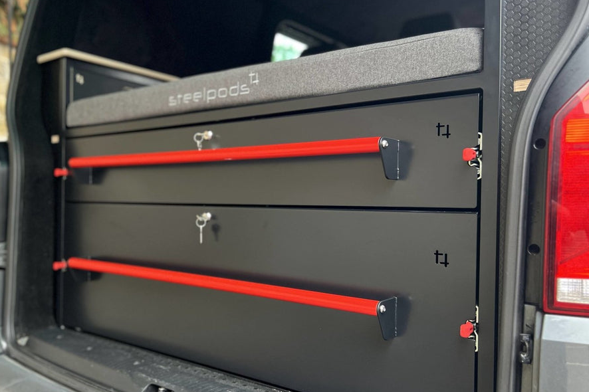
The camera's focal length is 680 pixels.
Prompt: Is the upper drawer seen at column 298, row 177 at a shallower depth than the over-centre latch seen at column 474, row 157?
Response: no

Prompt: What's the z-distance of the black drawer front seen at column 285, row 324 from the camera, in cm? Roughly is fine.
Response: About 176 cm from the camera.

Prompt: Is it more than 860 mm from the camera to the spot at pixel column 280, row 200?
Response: yes

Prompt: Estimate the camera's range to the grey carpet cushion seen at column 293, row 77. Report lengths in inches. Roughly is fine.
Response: 67 in, roughly.

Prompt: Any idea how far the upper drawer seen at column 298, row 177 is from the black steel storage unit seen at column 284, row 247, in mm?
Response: ~182 mm

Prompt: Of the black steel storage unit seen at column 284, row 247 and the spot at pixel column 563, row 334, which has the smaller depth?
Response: Should be the spot at pixel column 563, row 334.

